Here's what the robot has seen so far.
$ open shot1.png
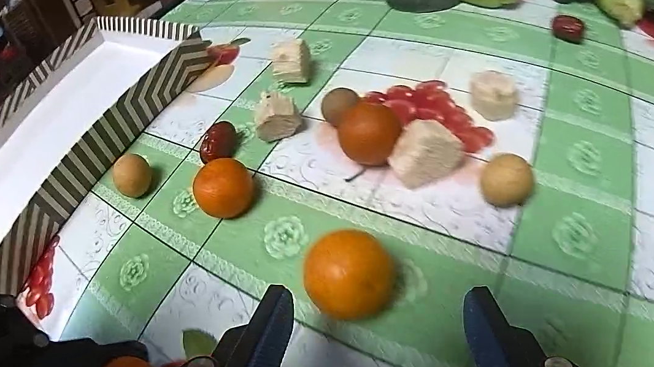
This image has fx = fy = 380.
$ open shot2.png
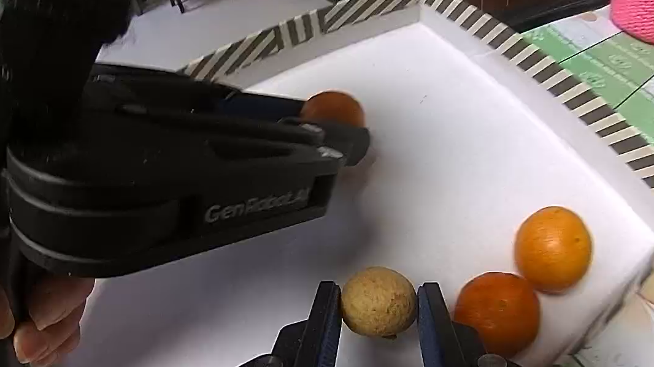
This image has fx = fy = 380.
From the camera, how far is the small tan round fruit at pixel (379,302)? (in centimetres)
11 centimeters
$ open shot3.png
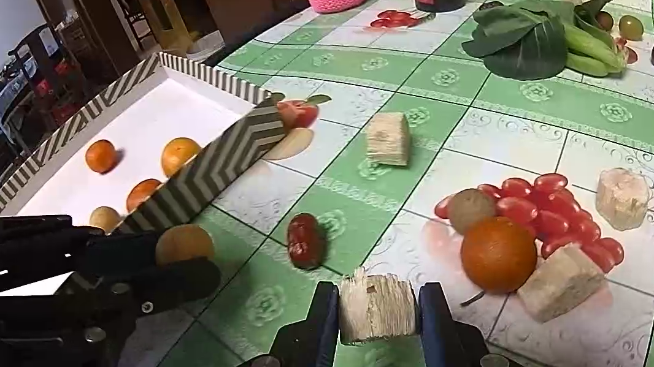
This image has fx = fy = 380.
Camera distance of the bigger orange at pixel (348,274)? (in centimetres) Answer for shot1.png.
12 centimeters
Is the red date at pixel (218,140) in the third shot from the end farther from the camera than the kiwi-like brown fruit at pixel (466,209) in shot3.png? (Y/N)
Y
